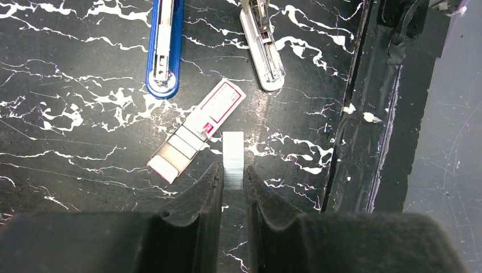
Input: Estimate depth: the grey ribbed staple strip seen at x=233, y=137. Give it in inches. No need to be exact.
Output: around 6 inches
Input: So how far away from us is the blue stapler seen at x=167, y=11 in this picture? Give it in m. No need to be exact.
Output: around 0.26 metres
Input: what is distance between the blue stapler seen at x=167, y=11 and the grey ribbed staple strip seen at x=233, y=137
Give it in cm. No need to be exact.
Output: around 19 centimetres
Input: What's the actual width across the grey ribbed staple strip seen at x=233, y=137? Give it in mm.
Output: around 12 millimetres
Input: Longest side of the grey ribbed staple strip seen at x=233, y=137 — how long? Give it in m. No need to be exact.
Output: around 0.03 metres
